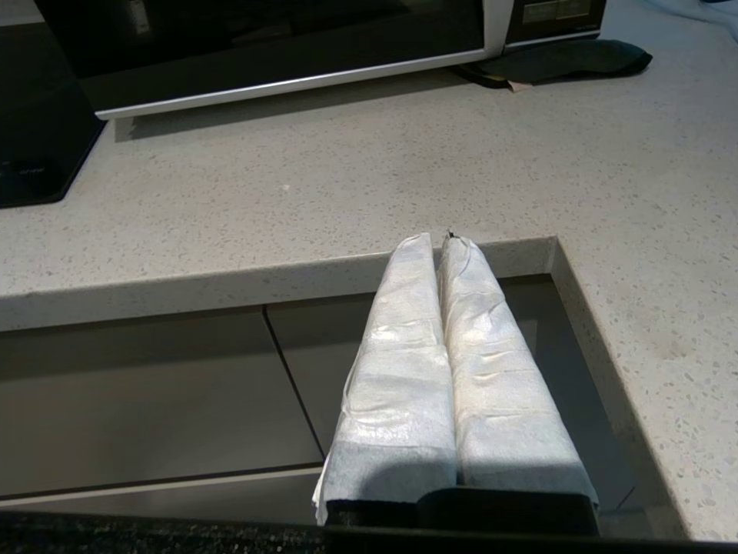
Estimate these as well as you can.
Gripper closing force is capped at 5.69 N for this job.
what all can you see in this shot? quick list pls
A microwave, part of a black cooktop, a speckled countertop, a dark flat item, a pale cable, cabinet fronts and two white-wrapped gripper fingers.
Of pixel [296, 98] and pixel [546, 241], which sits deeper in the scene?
pixel [296, 98]
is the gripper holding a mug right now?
No, no mug there.
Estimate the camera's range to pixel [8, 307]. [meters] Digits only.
0.359
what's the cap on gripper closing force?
The closing force is capped at 5.69 N.
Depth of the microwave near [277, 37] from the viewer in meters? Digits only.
0.429
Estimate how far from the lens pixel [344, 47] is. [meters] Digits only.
0.444
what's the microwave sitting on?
The microwave is on the light speckled countertop.
